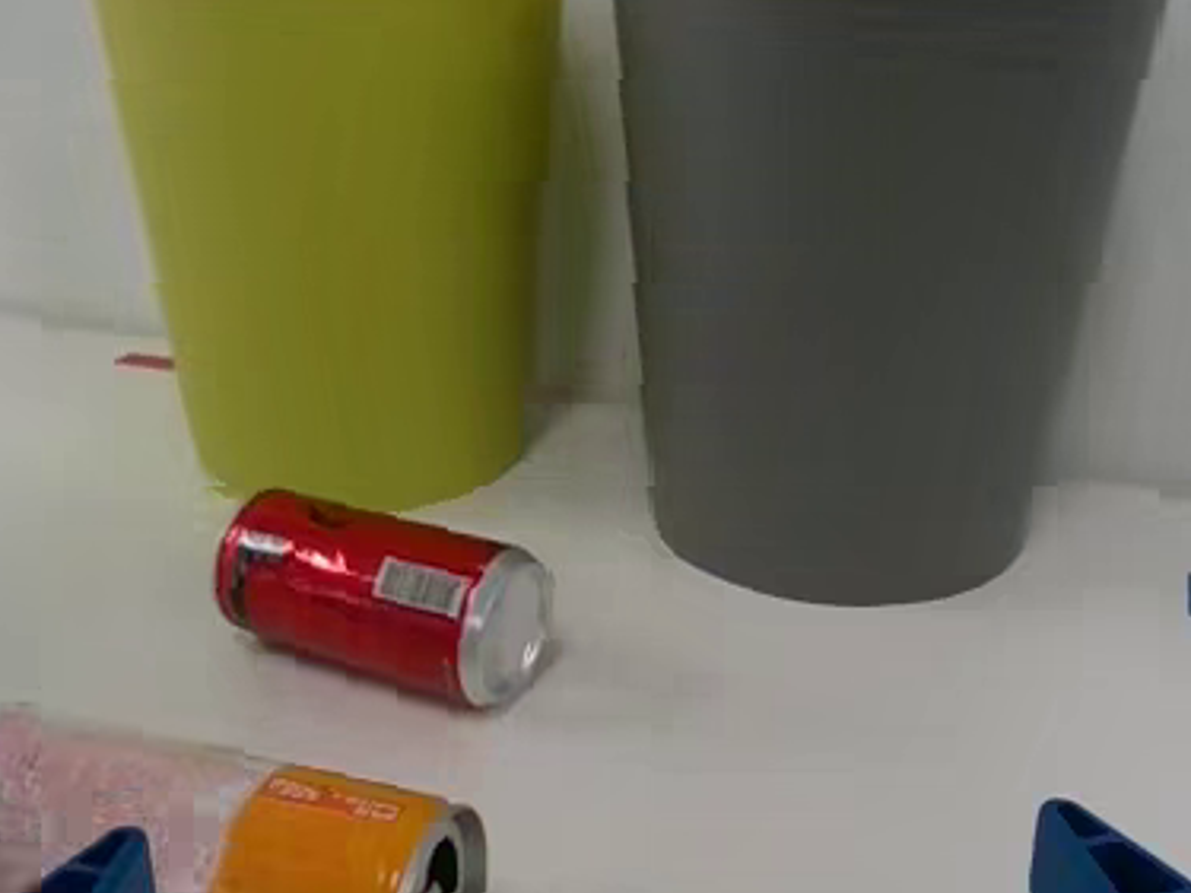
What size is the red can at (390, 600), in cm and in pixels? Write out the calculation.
Real span ~ 11.5 cm
Edge pixels: (217, 555), (549, 641)
Span in pixels = sqrt((549 - 217)**2 + (641 - 555)**2) = 343 px
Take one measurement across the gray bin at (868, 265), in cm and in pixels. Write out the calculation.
Real span ~ 16.3 cm
Edge pixels: (638, 274), (1085, 285)
Span in pixels = sqrt((1085 - 638)**2 + (285 - 274)**2) = 447 px
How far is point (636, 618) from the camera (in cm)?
46.1
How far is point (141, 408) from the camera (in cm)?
65.1
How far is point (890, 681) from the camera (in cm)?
42.5
